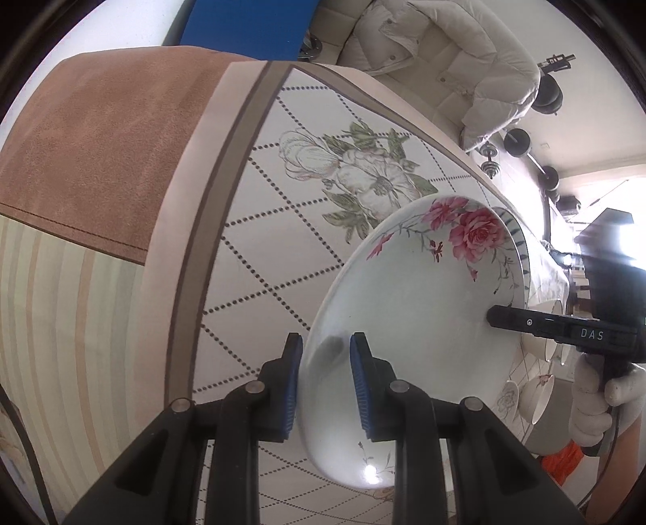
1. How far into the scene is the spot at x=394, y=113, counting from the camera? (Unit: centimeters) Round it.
Somewhere near 22 centimeters.
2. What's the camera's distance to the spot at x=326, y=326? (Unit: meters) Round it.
It's roughly 0.11 meters from the lens.
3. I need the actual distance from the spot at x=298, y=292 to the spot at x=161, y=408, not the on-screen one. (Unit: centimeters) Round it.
About 16 centimeters apart.
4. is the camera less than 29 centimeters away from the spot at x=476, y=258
yes
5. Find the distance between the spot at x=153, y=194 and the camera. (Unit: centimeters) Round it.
Around 15 centimeters.
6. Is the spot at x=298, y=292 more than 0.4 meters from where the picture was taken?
no
